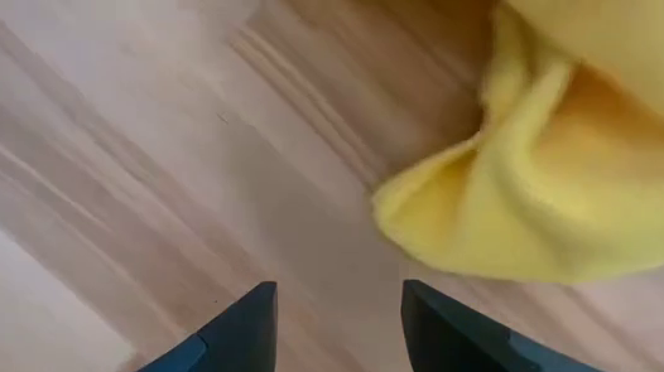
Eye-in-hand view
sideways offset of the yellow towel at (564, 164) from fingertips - Right 6.9 centimeters
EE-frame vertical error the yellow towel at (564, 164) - Up 3.0 centimeters
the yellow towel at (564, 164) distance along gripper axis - 2.7 centimeters
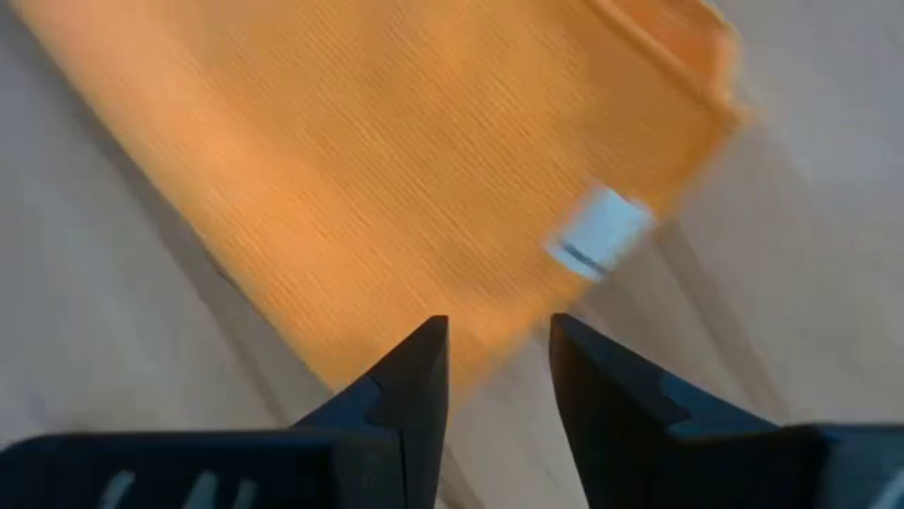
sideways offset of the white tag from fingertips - Right 3.3 centimeters
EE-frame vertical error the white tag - Up 1.3 centimeters
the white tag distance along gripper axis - 3.8 centimeters
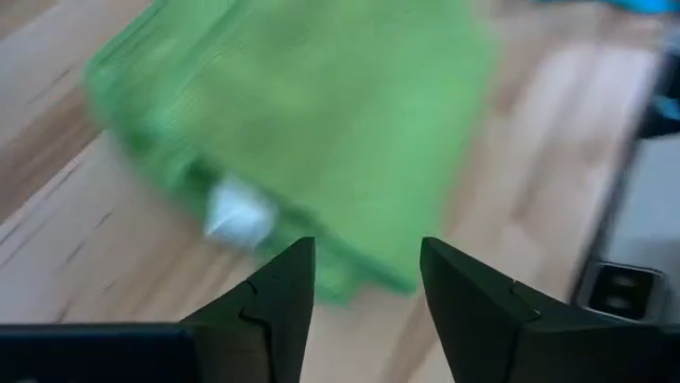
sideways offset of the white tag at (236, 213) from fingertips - Left 5.9 centimeters
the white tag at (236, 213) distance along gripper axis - 4.9 centimeters
